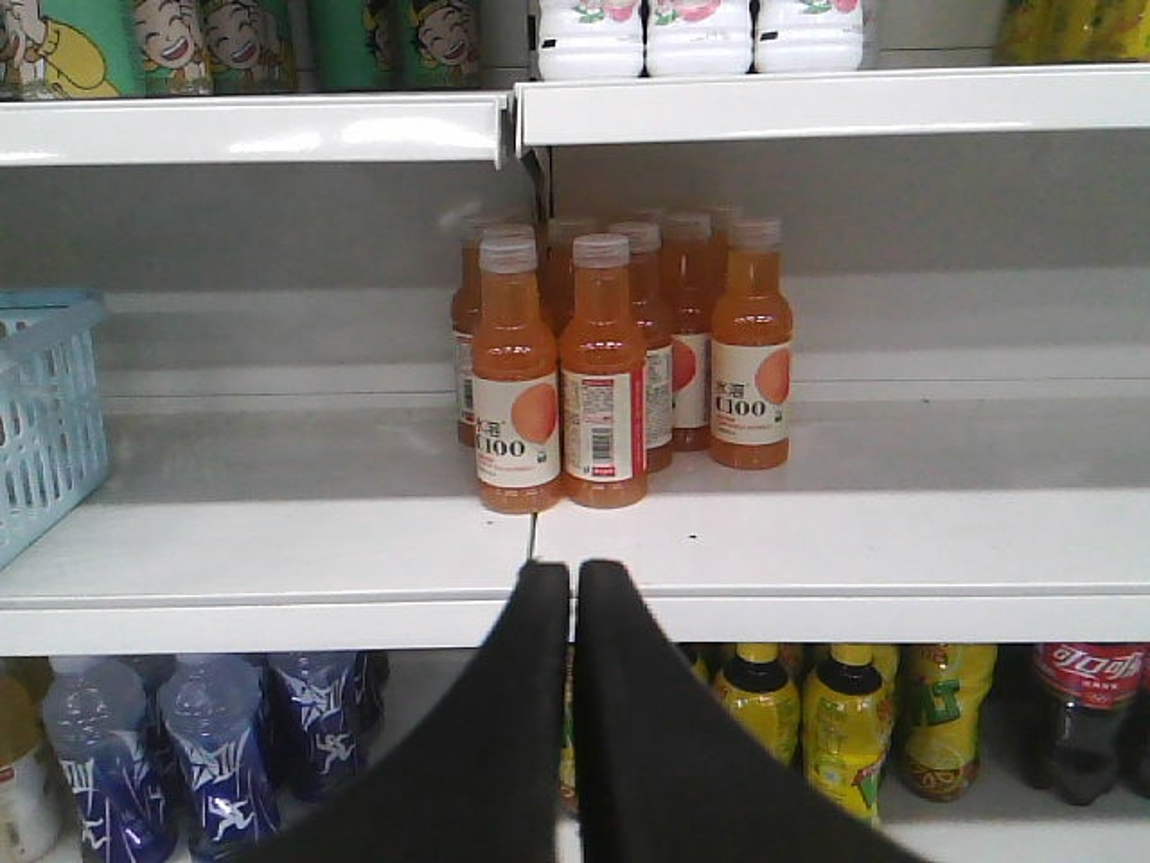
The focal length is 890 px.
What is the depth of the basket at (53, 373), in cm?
71.1
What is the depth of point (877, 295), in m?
0.836
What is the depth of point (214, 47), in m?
0.615
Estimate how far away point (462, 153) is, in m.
0.460
